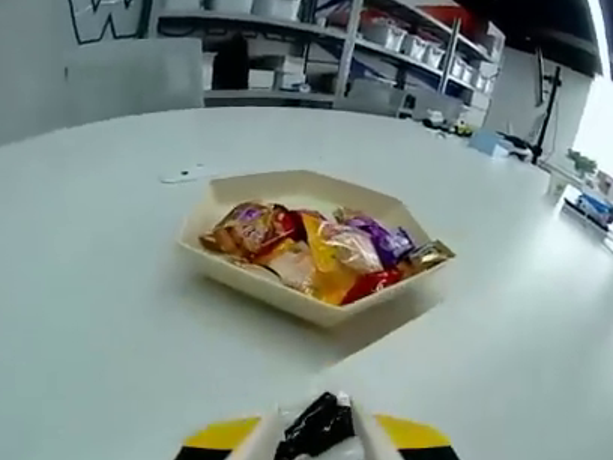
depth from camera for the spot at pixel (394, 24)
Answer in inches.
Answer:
The range from the camera to the spot at pixel (394, 24) is 115.9 in.
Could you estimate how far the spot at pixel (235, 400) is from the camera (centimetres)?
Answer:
Measured from the camera, the spot at pixel (235, 400) is 13.9 cm away.
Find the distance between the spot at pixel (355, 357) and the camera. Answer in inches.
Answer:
The camera sees the spot at pixel (355, 357) at a depth of 6.9 in.
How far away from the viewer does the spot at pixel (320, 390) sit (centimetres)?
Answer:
The z-distance from the camera to the spot at pixel (320, 390) is 15.3 cm.
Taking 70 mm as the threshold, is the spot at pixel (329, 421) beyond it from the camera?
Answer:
yep
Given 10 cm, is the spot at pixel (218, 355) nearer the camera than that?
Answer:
nope
